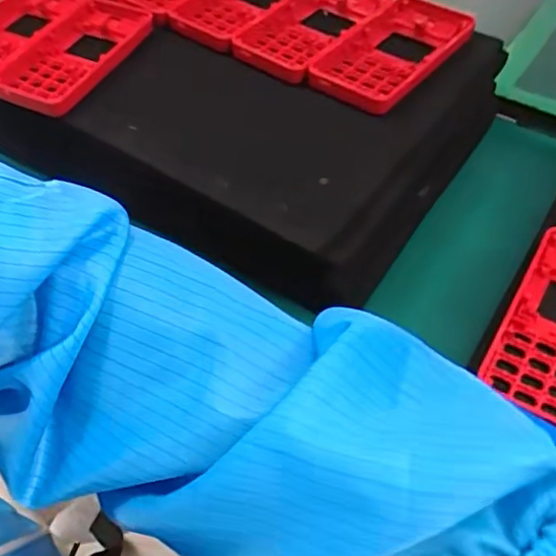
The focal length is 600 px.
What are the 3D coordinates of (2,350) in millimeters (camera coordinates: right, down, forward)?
(-110, 29, 225)

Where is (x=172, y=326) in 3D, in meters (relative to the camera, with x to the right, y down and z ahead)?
(-0.039, 0.018, 0.217)

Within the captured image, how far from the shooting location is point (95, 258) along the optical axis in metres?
0.223

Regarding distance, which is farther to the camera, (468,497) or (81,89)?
(81,89)

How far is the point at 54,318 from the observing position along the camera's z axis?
21.8cm

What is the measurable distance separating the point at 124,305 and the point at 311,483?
3.69 inches

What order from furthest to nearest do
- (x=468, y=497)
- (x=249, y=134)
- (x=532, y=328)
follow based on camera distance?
(x=249, y=134), (x=532, y=328), (x=468, y=497)

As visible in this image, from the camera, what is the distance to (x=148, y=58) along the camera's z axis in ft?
1.512

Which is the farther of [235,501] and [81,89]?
[81,89]

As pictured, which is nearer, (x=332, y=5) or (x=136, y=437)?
(x=136, y=437)

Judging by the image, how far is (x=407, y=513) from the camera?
177mm

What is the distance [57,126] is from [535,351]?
1.045 feet

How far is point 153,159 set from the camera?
36.3 cm

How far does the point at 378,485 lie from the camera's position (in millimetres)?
178

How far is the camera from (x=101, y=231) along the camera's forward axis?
0.228 m

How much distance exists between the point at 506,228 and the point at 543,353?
0.409 ft

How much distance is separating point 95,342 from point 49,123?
228 millimetres

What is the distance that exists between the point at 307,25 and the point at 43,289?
330mm

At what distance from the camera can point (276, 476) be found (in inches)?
7.25

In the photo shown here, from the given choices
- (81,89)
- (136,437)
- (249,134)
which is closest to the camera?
(136,437)

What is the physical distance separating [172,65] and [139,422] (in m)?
0.327

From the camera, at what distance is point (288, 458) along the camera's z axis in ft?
0.597

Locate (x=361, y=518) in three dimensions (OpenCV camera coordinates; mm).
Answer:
(25, 72, 180)
